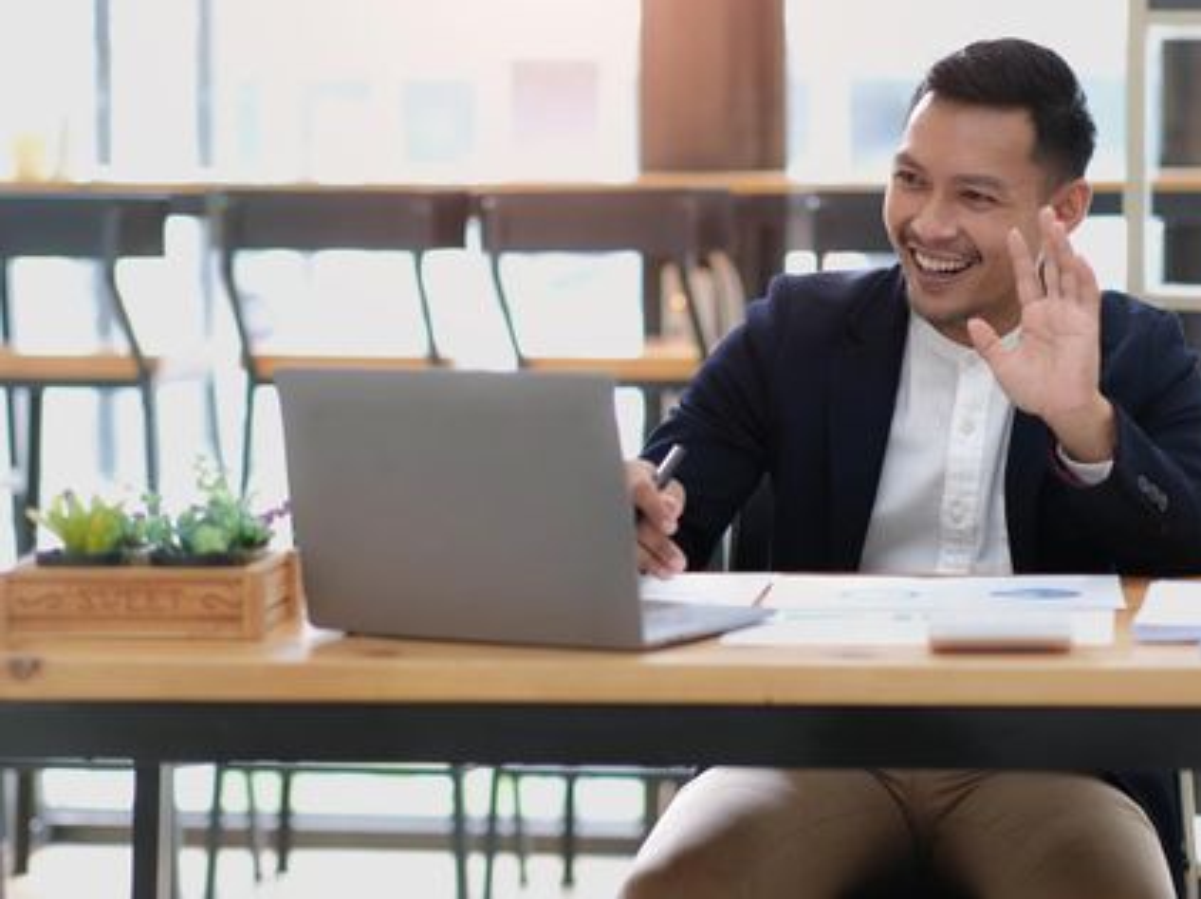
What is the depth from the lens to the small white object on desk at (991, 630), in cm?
266.7
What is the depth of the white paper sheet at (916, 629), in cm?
286.3
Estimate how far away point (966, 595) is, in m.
3.18
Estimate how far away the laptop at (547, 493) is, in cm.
275.7
